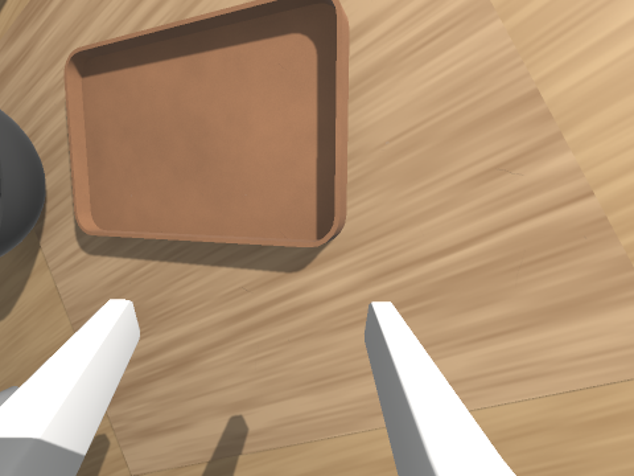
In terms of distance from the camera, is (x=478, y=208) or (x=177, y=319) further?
(x=177, y=319)

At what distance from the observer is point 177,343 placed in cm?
23.5

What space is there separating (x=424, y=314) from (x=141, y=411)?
22.2 centimetres

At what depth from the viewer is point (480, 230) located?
0.170 m

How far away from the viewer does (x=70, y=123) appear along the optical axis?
22.7 centimetres

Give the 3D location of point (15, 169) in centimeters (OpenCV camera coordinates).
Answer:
(-20.1, -4.5, 21.2)

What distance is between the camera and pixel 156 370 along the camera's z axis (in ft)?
0.801

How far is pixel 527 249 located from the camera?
0.540 ft

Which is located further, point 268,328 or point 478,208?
point 268,328

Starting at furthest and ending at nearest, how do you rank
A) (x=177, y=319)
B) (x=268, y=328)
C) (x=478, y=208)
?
(x=177, y=319)
(x=268, y=328)
(x=478, y=208)

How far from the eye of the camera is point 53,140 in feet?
0.830

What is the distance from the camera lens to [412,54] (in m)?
0.170

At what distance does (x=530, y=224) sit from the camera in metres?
0.163

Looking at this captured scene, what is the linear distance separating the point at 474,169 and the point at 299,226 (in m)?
0.089

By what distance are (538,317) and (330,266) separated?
0.097 meters

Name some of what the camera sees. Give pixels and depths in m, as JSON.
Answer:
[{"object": "tray", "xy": [215, 127], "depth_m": 0.203}]

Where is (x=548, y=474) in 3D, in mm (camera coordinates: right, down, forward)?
(107, 110, 175)

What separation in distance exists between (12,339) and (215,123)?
11.80 inches
